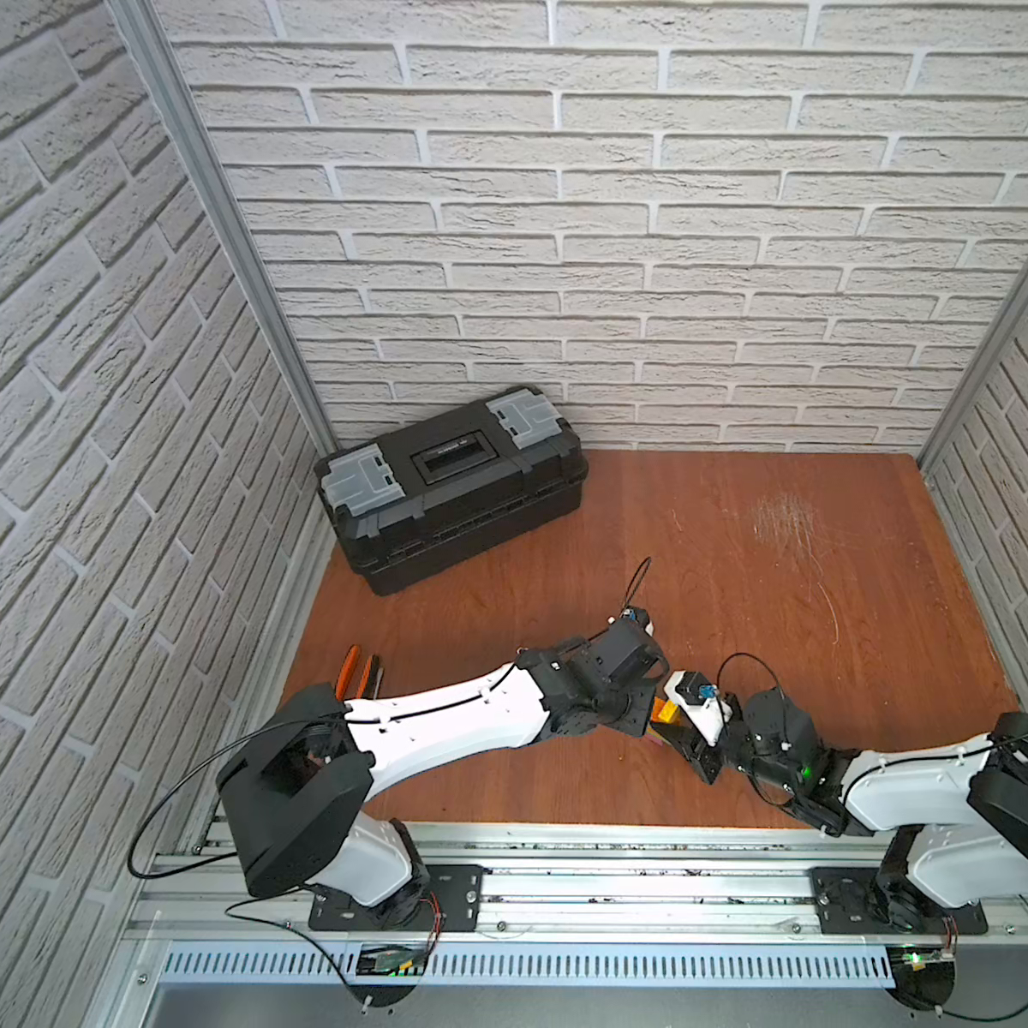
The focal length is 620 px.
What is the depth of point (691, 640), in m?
0.983
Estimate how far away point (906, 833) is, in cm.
68.4
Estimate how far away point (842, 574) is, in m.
1.066
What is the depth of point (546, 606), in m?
1.026
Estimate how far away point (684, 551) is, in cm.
109.5
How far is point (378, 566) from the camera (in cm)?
93.8
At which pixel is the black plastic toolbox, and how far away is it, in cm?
(414, 516), 92.6 cm
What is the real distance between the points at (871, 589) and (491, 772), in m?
0.678
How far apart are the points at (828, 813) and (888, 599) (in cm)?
48.4
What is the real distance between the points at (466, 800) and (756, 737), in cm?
40.9
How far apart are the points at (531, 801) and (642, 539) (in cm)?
47.4
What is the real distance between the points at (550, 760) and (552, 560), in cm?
34.0
